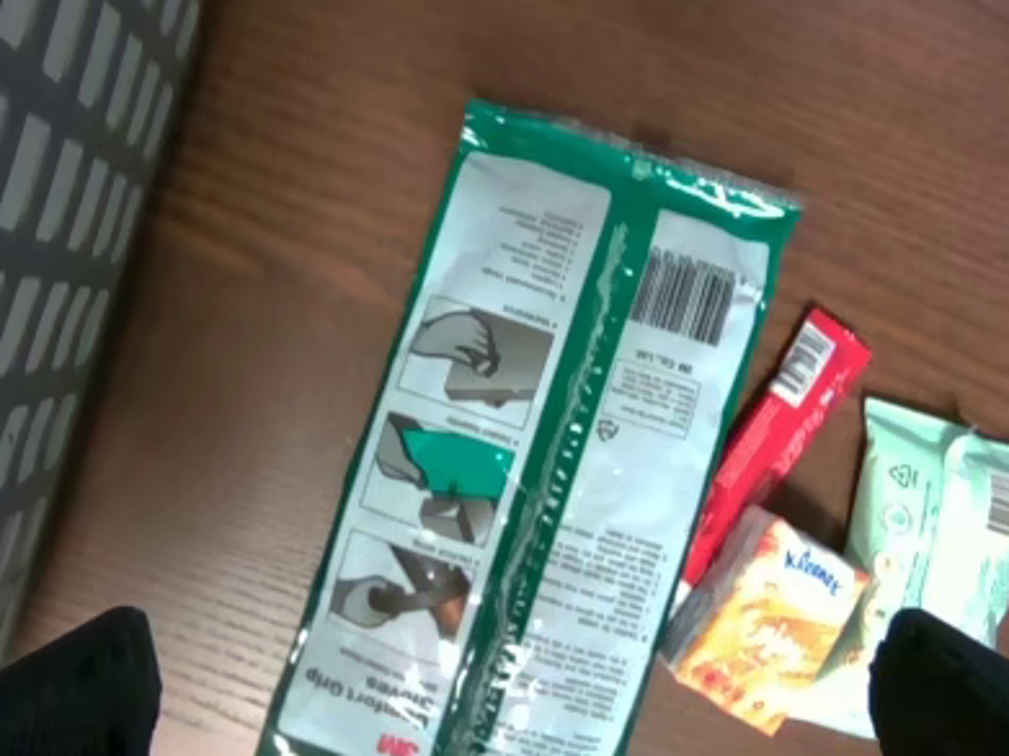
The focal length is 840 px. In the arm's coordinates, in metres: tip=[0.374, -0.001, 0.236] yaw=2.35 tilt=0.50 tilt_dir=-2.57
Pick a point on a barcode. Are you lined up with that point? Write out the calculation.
Barcode: pixel (687, 292)
Where the gripper would land: (444, 464)
Gap right in the picture ≈ 0.094 m
Gap up in the picture ≈ 0.067 m
Picture right, in the arm's axes = (cos(yaw), sin(yaw)) = (cos(2.35), sin(2.35)) = (-0.703, 0.711)
Picture up, in the arm's axes = (-sin(yaw), cos(yaw)) = (-0.711, -0.703)
Move = gap right × picture right + gap up × picture up = 0.094 × (-0.703, 0.711) + 0.067 × (-0.711, -0.703) = (-0.114, 0.020) m
Target = tip + move = (0.374, -0.001) + (-0.114, 0.020) = (0.260, 0.019) m
Length of the move = √((-0.114)² + 0.020²) = 0.116 m
Lined up (within 0.02 m)? 0.116 ≥ 0.02, so no
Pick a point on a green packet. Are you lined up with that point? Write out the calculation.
Green packet: pixel (458, 700)
Where the gripper would land: (444, 464)
Gap right in the picture ≈ 0.006 m
Gap up in the picture ≈ -0.090 m
Picture right, in the arm's axes = (cos(yaw), sin(yaw)) = (cos(2.35), sin(2.35)) = (-0.703, 0.711)
Picture up, in the arm's axes = (-sin(yaw), cos(yaw)) = (-0.711, -0.703)
Move = gap right × picture right + gap up × picture up = 0.006 × (-0.703, 0.711) + (-0.090) × (-0.711, -0.703) = (0.060, 0.068) m
Target = tip + move = (0.374, -0.001) + (0.060, 0.068) = (0.434, 0.067) m
Length of the move = √(0.060² + 0.068²) = 0.091 m
Lined up (within 0.02 m)? 0.091 ≥ 0.02, so no
